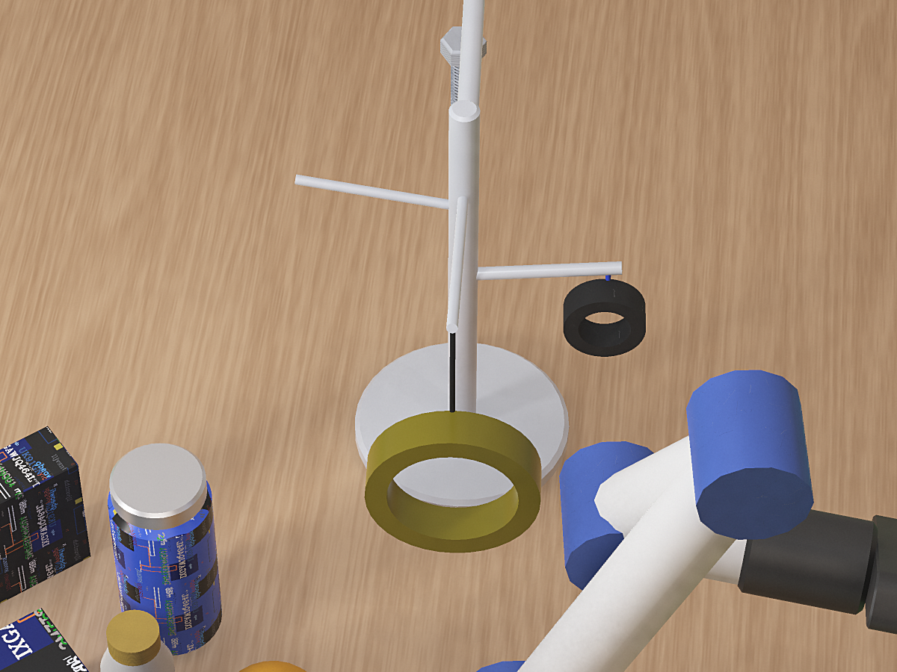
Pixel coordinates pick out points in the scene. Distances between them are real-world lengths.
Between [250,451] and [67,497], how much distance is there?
15.3 centimetres

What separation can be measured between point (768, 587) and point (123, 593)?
418 millimetres

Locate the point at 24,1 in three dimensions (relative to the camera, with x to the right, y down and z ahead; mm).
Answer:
(-309, -244, 2267)

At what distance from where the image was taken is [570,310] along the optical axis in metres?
1.879

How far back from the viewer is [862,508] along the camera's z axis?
195.7 cm

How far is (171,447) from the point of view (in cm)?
180.9

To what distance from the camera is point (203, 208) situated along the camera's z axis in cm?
212.9

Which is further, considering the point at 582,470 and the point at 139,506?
the point at 139,506

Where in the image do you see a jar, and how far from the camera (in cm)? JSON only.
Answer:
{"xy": [166, 543], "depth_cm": 179.2}

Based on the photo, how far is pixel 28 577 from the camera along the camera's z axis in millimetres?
1906

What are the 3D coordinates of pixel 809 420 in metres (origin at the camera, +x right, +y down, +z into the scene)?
(0.233, 0.054, 2.005)

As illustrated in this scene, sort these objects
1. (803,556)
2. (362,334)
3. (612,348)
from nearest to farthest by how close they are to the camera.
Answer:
1. (803,556)
2. (612,348)
3. (362,334)

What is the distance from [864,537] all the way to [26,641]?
497 millimetres

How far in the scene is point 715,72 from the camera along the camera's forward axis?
2219mm

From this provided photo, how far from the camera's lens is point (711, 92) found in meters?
2.205

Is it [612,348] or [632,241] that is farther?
[632,241]

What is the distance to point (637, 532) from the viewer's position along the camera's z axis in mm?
1580

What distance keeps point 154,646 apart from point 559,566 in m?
0.291
